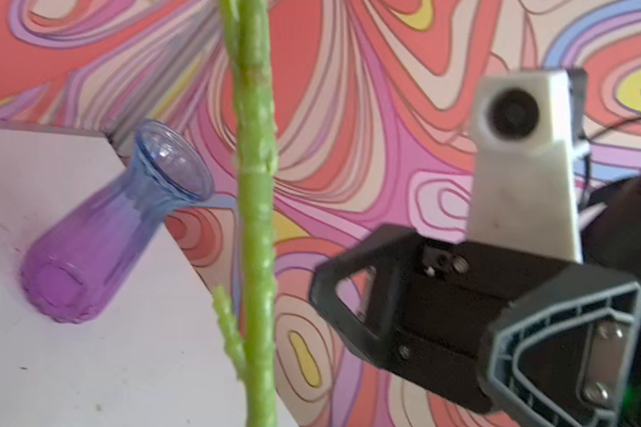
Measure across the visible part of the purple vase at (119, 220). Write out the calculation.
Actual span ≈ 23.4 cm
Endpoints: (40, 311), (188, 144)
Apparent span = √((188 - 40)² + (311 - 144)²) = 223 px
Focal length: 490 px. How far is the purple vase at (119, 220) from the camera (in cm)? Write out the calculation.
Distance = focal length × actual span / apparent span = 490 × 23.4 / 223 = 51.4 cm
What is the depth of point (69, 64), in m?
0.733
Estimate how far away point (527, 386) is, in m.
0.154
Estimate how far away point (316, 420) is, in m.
0.817
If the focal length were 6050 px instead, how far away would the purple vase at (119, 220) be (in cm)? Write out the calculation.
Distance = focal length × actual span / apparent span = 6050 × 23.4 / 223 = 634.8 cm
